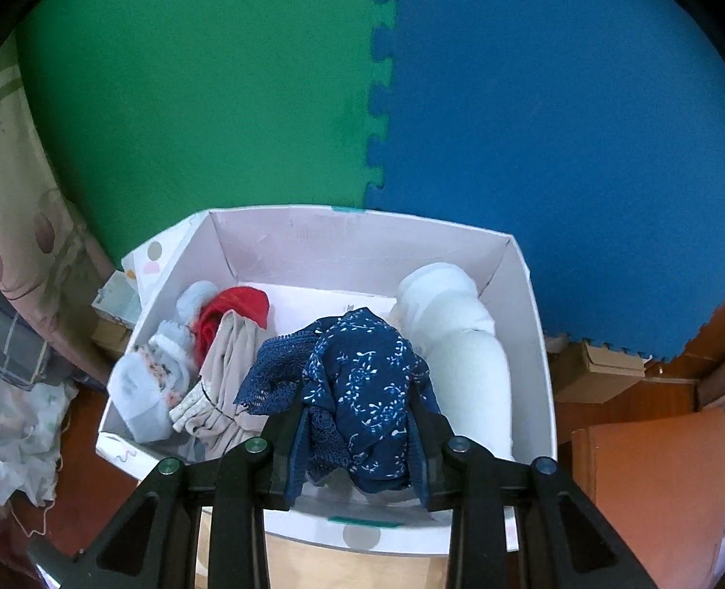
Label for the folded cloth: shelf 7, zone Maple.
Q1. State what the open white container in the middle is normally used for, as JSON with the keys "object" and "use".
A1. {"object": "open white box", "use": "storing or carrying items"}

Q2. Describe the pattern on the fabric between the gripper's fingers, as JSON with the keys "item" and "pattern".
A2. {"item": "dark blue fabric", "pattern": "small white floral or leafy sprigs"}

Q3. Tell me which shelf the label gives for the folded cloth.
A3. The label gives shelf 7 for the folded cloth.

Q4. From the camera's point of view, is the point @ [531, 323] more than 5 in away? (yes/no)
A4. Yes

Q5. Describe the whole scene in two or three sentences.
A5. A black gripper holds a bundle of dark blue patterned fabric over an open white box that also contains white, red and beige cloth items. Behind the box stand large green and blue mats with interlocking edges. A patterned curtain and a white plastic bag are on the left, with cardboard boxes and a brown surface on the right.

